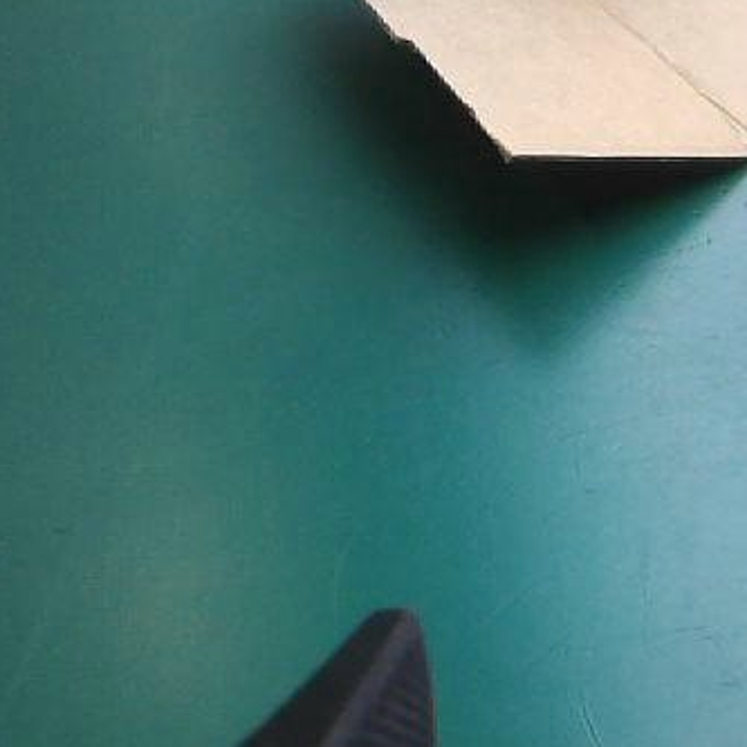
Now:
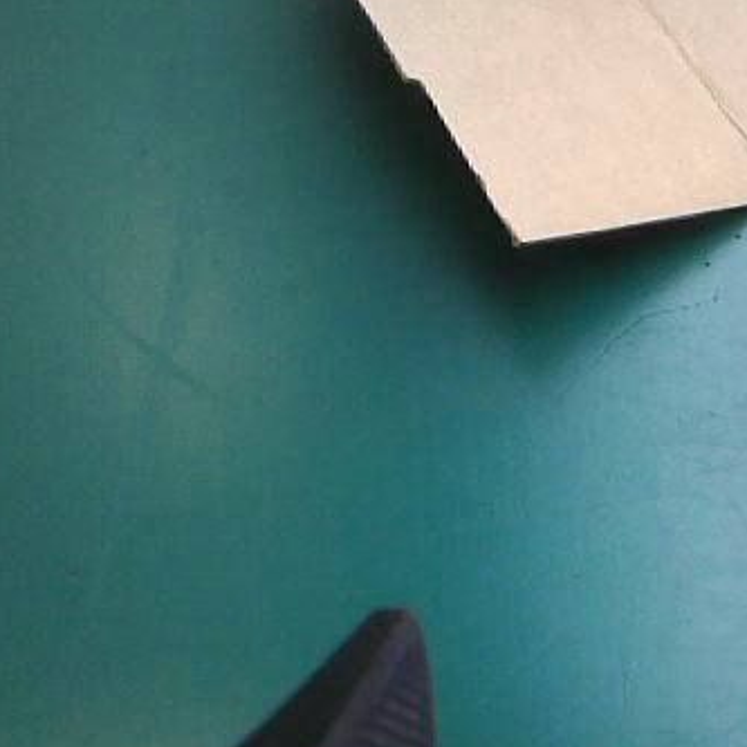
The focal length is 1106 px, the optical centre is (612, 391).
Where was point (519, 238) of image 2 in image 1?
[510, 153]
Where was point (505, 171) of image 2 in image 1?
[494, 106]
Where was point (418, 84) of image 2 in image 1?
[409, 43]
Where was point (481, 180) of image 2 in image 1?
[470, 110]
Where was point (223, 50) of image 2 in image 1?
[226, 89]
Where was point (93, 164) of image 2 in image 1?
[99, 187]
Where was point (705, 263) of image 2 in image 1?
[696, 213]
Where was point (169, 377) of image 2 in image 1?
[167, 353]
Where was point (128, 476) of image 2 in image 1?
[123, 441]
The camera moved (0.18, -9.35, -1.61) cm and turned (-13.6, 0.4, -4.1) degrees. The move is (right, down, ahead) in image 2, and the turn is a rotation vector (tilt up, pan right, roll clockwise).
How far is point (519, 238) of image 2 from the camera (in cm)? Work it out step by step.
Same point in image 1: (510, 153)
Lens distortion: small
Corrected for the turn = (510, 153) rotated by (13.6, -0.4, 4.1) degrees = (522, -150)
Parallax in y = -150 - 238 = -388 px
Pixels from centre = -150 - 391 = -541 px
Depth = (focal length × move down - pixels from centre × move ahead) / parallax = (1106 × (-9.35) - (-541) × (-1.61)) / (-388) = (-10341.1 - 871.01) / (-388) = -11212.11 / (-388) = 28.9 cm
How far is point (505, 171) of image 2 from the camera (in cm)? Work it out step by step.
Same point in image 1: (494, 106)
Lens distortion: small
Corrected for the turn = (494, 106) rotated by (13.6, -0.4, 4.1) degrees = (507, -208)
Parallax in y = -208 - 171 = -379 px
Pixels from centre = -208 - 391 = -599 px
Depth = (focal length × move down - pixels from centre × move ahead) / parallax = (1106 × (-9.35) - (-599) × (-1.61)) / (-379) = (-10341.1 - 964.39) / (-379) = -11305.49 / (-379) = 29.8 cm
